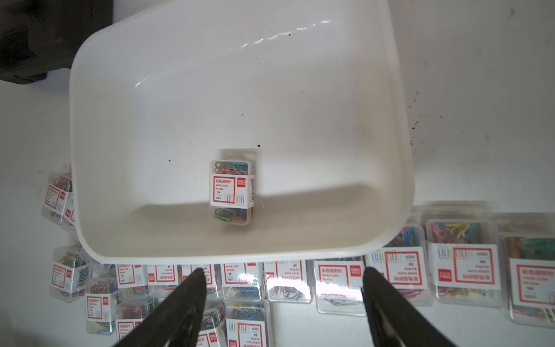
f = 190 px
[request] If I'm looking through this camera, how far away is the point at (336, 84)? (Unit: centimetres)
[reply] 22.2 centimetres
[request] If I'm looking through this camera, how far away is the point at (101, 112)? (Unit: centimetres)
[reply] 28.0 centimetres
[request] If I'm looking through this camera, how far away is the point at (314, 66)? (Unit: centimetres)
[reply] 22.9 centimetres
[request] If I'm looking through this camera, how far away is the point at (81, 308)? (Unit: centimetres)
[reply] 30.7 centimetres
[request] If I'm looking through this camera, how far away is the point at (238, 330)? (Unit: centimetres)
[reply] 23.7 centimetres
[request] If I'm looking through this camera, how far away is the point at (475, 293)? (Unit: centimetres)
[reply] 17.0 centimetres
